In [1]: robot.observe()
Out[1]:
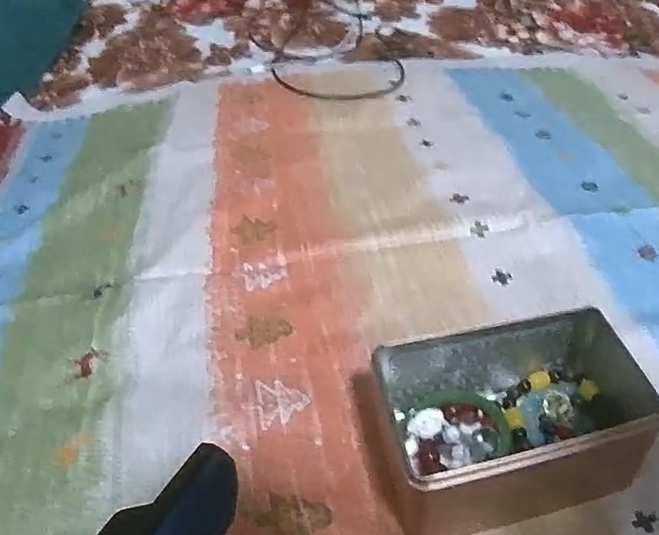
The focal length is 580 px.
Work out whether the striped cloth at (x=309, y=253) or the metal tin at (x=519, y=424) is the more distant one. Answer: The striped cloth.
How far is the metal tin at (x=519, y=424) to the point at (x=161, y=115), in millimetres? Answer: 591 millimeters.
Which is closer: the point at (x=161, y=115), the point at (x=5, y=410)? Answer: The point at (x=5, y=410).
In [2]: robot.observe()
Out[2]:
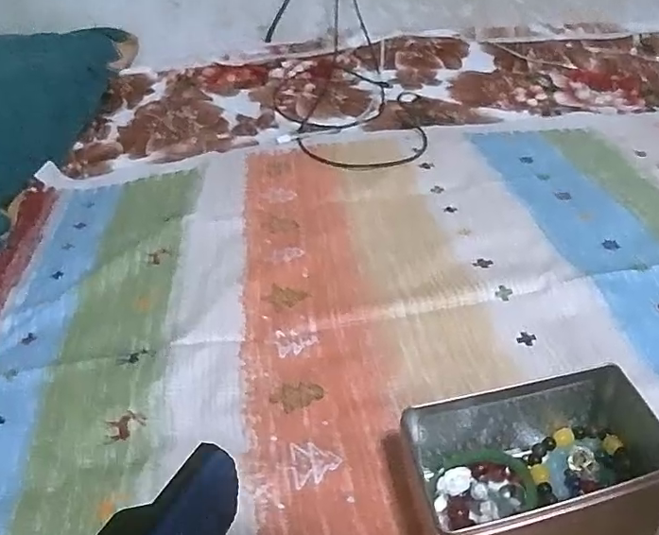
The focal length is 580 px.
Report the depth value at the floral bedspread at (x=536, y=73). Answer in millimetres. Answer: 987 millimeters.
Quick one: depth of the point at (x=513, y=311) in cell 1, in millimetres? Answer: 415 millimeters.
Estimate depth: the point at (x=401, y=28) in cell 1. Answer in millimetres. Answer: 907 millimeters.
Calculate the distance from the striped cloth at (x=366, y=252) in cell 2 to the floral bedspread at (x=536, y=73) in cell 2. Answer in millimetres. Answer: 631 millimeters.
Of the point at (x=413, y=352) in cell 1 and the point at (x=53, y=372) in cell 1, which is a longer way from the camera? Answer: The point at (x=53, y=372) in cell 1.
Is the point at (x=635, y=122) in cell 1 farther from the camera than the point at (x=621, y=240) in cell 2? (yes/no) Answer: Yes.
